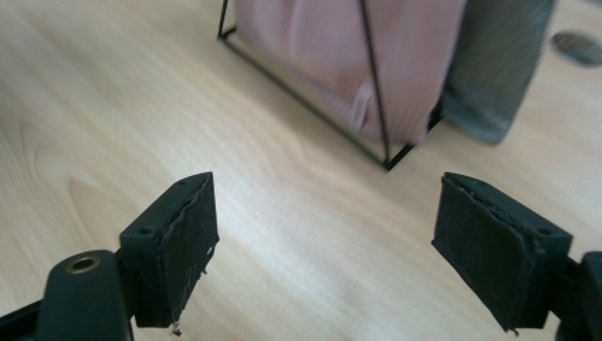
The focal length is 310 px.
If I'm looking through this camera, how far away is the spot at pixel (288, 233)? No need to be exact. I'd say 19 centimetres.
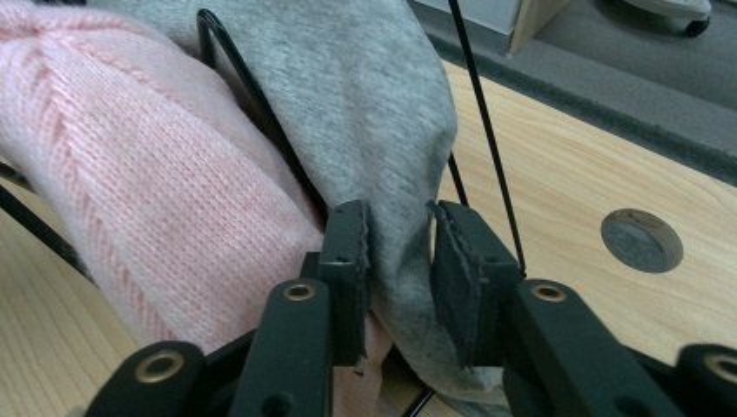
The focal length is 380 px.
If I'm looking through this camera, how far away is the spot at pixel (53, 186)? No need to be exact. I'd say 7 centimetres.
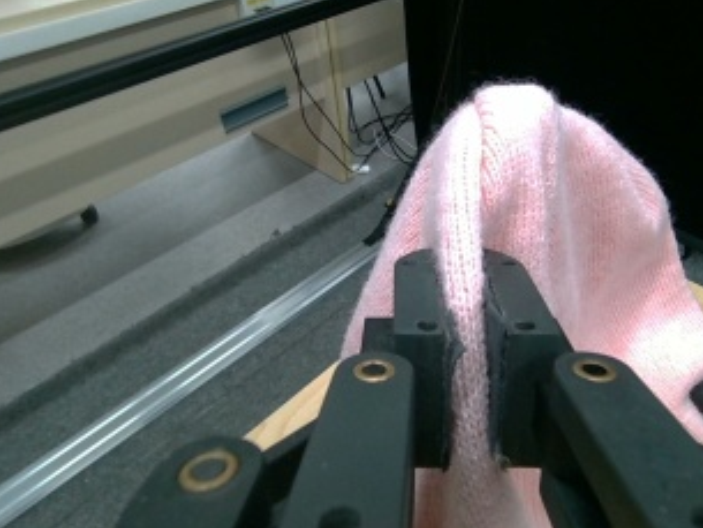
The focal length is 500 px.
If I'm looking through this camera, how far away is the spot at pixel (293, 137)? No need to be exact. I'd say 183 centimetres.
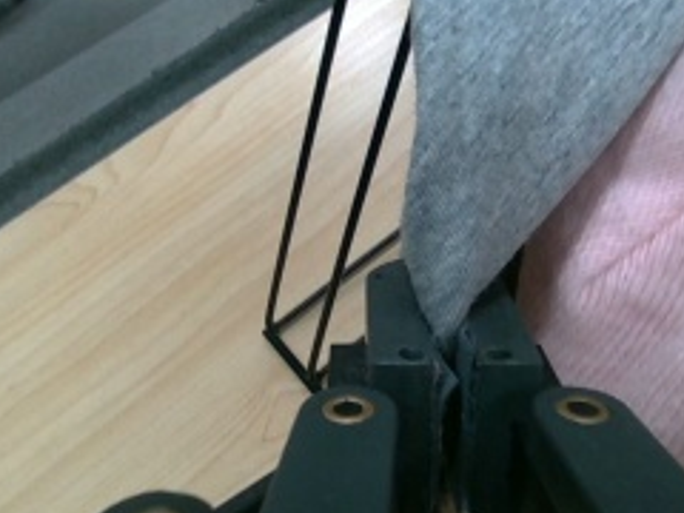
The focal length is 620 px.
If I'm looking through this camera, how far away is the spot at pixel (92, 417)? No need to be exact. I'd say 26 centimetres.
